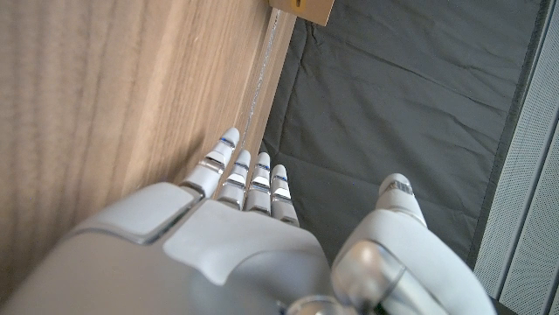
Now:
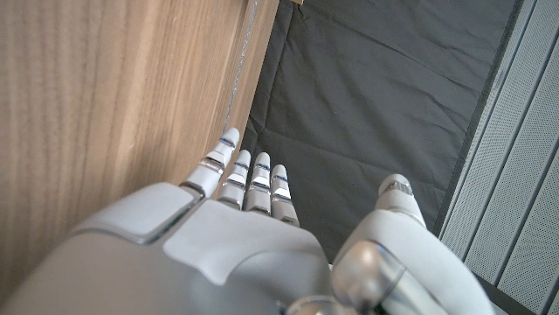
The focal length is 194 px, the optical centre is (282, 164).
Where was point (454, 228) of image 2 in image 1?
[487, 257]
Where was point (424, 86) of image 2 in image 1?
[444, 106]
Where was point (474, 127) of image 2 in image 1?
[504, 148]
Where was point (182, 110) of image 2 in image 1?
[199, 139]
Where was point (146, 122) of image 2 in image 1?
[157, 156]
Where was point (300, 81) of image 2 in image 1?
[314, 104]
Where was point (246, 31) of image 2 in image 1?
[264, 55]
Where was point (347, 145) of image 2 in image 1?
[365, 169]
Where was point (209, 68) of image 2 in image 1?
[228, 92]
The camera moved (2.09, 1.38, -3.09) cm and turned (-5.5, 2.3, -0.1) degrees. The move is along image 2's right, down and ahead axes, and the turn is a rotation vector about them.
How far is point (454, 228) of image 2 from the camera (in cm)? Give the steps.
In image 1: (487, 257)
Lens distortion: small, but non-square pixels can throw off triangulation
Depth by eye ~ 139.2 cm
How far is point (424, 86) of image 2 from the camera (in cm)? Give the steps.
In image 1: (444, 106)
Lens distortion: small, but non-square pixels can throw off triangulation
Depth by eye ~ 70.2 cm
